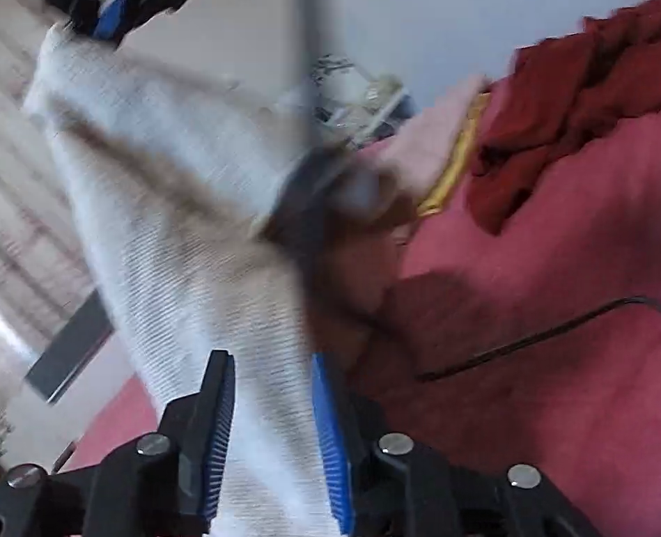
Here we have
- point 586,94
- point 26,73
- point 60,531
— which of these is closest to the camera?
point 60,531

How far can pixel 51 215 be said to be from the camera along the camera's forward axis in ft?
6.311

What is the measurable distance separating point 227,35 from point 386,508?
94.55 inches

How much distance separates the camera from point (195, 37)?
1.985 meters

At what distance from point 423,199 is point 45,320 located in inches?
86.17

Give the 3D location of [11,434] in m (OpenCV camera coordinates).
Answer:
(-1.898, 1.078, 1.960)

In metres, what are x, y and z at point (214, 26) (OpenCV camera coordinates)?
(-0.593, -1.302, 1.997)

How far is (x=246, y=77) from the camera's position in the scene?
2.087 metres

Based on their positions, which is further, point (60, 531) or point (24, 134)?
point (24, 134)

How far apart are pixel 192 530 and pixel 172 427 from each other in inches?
0.99

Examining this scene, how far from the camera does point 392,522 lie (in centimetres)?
7.0

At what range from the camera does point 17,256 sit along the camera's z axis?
189.6cm

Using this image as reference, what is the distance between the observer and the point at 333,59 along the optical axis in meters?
2.076

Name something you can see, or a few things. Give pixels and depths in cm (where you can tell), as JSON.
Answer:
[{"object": "cream knitted garment", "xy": [168, 180]}, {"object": "black cable", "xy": [560, 331]}, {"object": "dark red garment", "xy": [586, 97], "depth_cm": 41.6}]

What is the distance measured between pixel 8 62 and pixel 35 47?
0.197m

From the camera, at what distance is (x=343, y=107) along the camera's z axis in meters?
2.111

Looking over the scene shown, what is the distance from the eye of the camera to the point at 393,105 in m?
2.029

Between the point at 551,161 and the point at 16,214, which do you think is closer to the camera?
the point at 551,161
